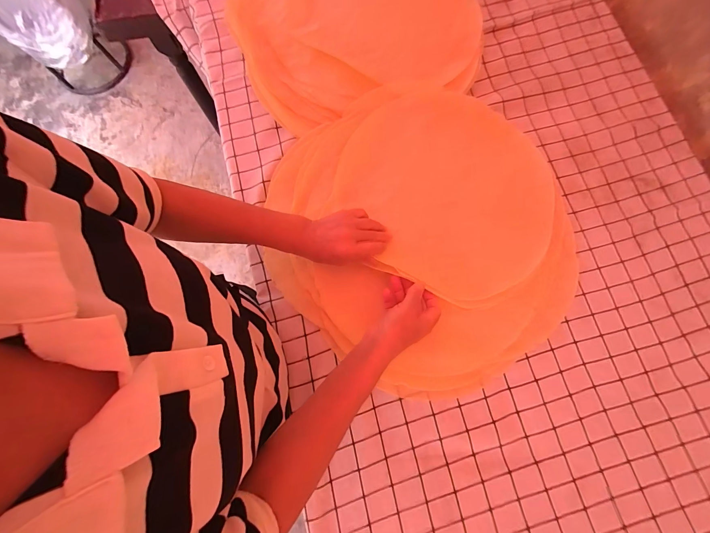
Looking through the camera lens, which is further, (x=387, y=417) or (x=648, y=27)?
(x=648, y=27)

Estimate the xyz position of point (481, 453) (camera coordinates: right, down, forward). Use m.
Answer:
(0.182, 0.271, 0.445)

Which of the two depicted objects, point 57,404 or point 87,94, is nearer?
point 57,404

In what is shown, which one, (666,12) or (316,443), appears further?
(666,12)

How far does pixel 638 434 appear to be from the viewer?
0.444 metres

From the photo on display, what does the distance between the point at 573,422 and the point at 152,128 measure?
1.900 metres

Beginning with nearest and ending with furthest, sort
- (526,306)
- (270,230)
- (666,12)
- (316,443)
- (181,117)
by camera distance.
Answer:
(316,443)
(270,230)
(526,306)
(666,12)
(181,117)

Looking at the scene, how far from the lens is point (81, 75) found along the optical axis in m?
1.522

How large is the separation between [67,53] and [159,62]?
1.137ft

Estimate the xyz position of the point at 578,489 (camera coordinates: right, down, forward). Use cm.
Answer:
(31.0, 30.9, 42.7)

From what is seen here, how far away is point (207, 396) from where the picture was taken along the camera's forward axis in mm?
214

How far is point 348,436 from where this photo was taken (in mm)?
450

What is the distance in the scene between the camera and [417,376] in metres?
0.446

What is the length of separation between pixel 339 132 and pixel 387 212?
163 mm

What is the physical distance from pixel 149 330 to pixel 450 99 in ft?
1.829

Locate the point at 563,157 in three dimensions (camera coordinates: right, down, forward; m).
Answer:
(0.373, -0.195, 0.552)

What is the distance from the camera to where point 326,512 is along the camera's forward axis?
1.396 ft

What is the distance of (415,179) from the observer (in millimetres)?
511

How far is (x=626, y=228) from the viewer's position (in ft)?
1.707

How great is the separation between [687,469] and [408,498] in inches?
15.20

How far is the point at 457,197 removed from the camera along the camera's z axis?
1.683 feet

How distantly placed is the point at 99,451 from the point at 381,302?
343 millimetres

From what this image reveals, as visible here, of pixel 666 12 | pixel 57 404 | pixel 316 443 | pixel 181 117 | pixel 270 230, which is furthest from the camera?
pixel 181 117
